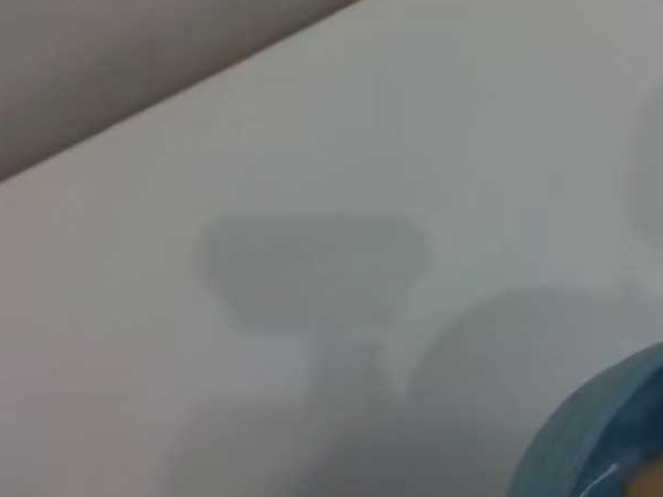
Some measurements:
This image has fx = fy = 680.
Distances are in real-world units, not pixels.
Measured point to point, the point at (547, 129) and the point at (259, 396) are 18.5 centimeters apart.
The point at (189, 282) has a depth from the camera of 30.0 centimeters.
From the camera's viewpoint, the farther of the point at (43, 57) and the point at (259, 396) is the point at (43, 57).
